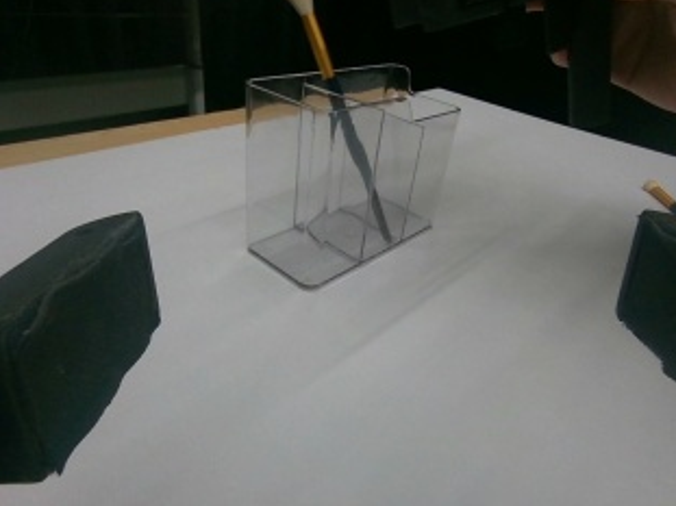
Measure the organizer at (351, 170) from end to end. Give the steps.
Actual size ≈ 12.8 cm
Edge pixels: (353, 68), (353, 268)
Size in the image = 268 − 68 = 200 px
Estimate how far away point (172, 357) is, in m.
0.213
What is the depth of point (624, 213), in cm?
40.8
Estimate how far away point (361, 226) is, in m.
0.274
